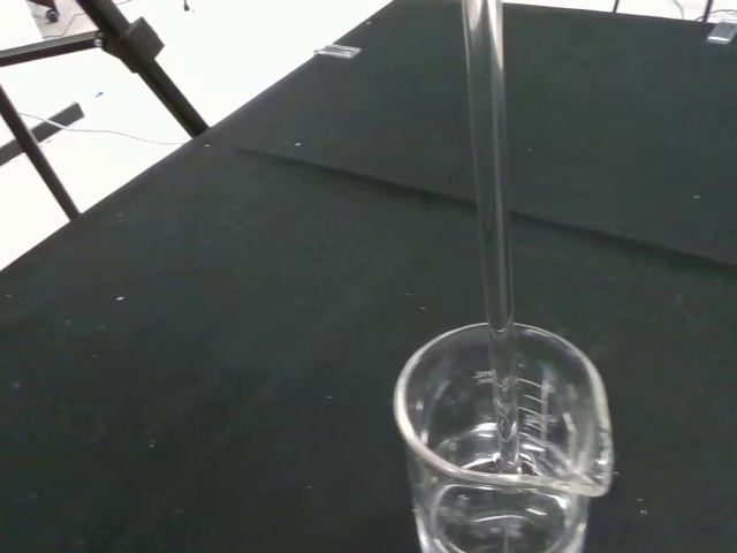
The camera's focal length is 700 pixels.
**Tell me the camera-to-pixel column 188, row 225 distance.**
49.9 centimetres

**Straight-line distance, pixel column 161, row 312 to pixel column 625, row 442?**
27.3 centimetres

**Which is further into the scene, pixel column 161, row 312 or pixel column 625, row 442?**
pixel column 161, row 312

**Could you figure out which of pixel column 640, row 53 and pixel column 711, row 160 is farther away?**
pixel column 640, row 53

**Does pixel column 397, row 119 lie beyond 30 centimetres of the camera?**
yes

